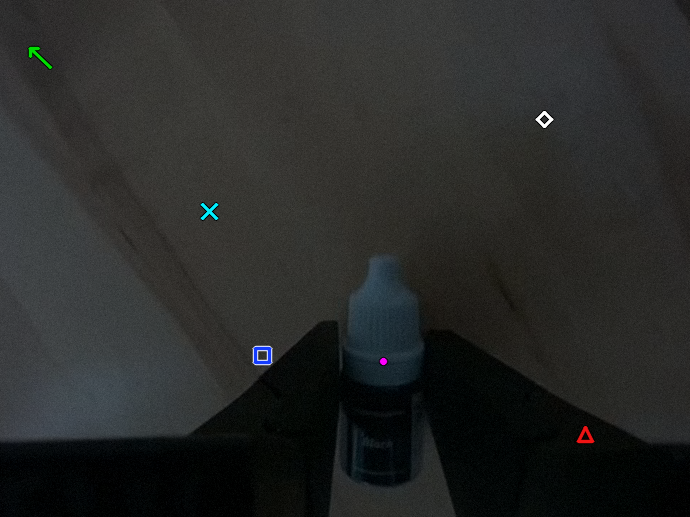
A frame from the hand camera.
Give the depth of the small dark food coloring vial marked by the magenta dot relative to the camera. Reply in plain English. About 9.1 centimetres.
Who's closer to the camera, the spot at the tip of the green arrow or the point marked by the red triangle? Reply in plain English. The point marked by the red triangle.
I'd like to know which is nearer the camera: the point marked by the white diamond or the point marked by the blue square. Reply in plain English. The point marked by the white diamond is closer to the camera.
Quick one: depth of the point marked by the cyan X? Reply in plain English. It's 10.9 centimetres away.
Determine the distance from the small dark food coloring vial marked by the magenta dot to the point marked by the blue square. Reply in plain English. Just about 3.5 centimetres.
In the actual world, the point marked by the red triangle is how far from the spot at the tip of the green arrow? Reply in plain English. It's about 14.1 centimetres.
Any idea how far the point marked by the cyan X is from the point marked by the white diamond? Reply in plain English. About 7.4 centimetres.
